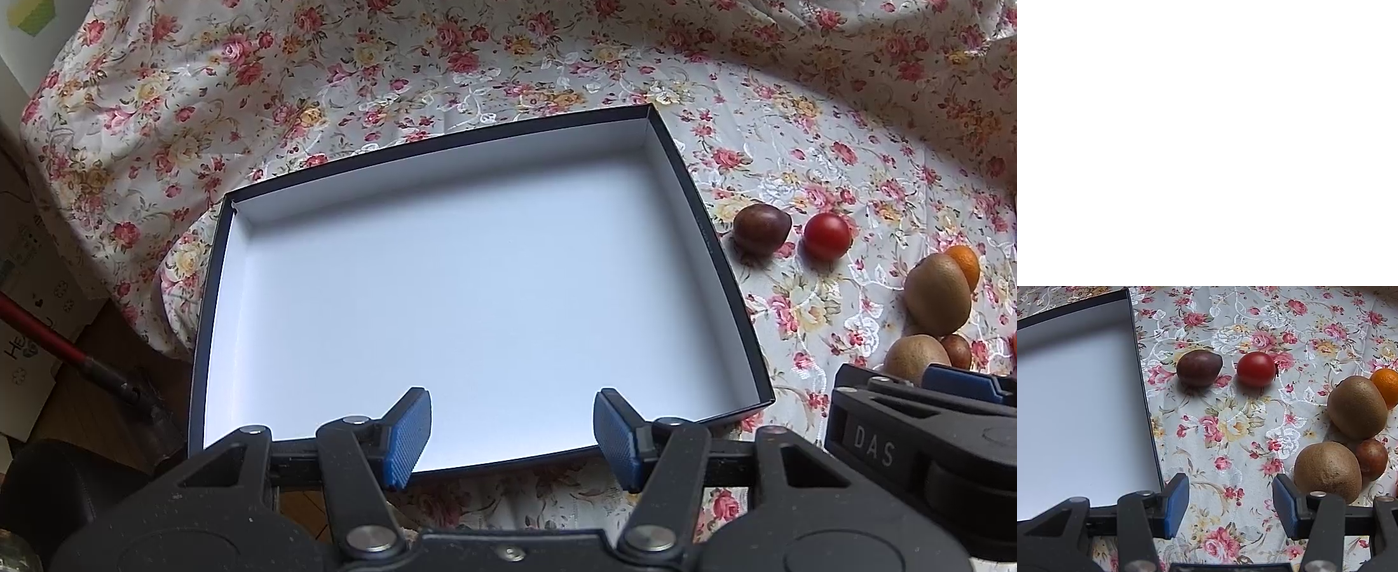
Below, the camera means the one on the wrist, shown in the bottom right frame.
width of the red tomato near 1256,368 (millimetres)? About 37 mm.
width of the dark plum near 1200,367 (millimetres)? About 41 mm.
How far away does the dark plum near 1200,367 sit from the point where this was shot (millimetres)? About 272 mm.
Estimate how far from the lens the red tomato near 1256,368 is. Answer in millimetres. About 278 mm.
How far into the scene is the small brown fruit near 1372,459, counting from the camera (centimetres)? About 23.1 cm.
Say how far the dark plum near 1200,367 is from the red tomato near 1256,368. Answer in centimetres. About 5.1 cm.
